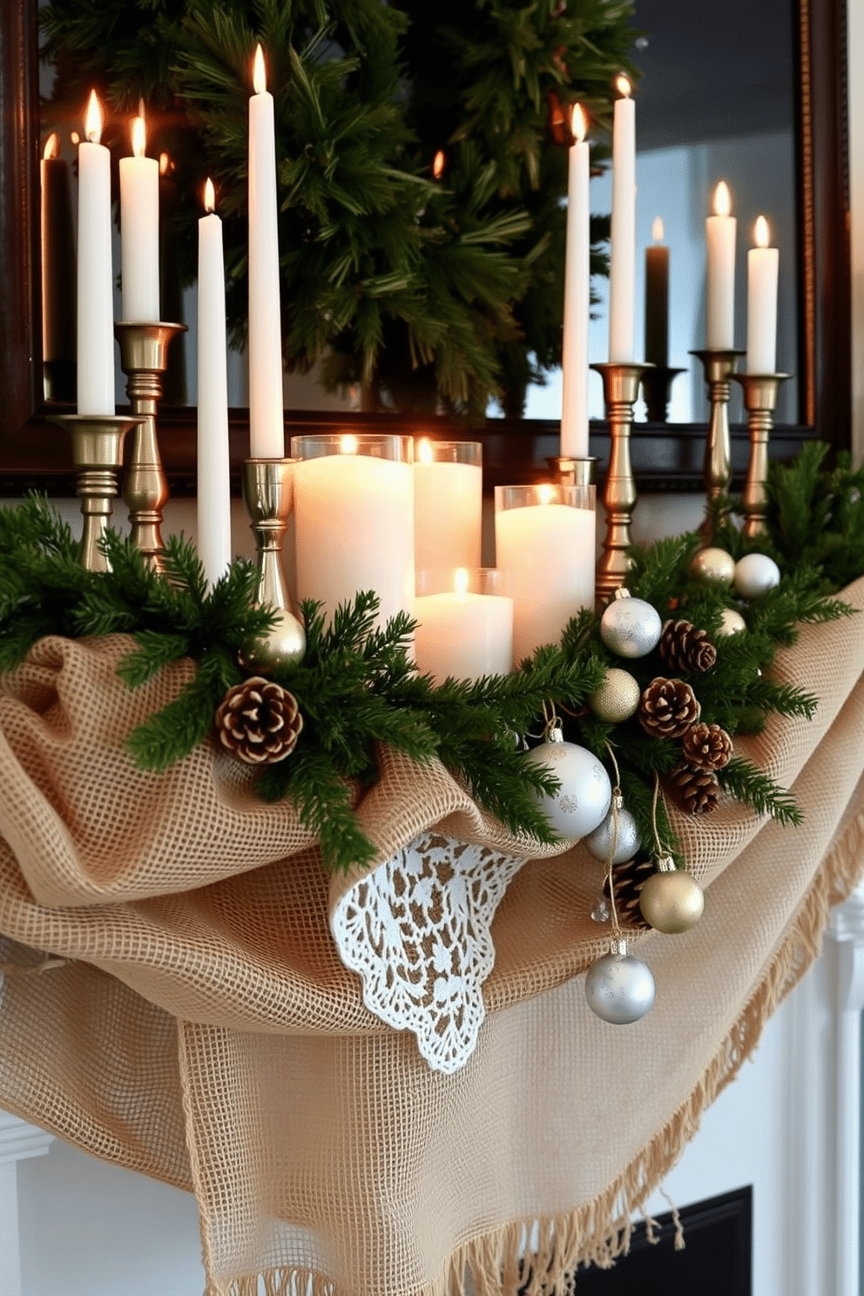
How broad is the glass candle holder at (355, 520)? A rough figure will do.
About 73 mm
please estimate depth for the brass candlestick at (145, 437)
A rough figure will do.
About 1174 mm
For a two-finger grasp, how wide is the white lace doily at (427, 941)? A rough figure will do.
About 95 mm
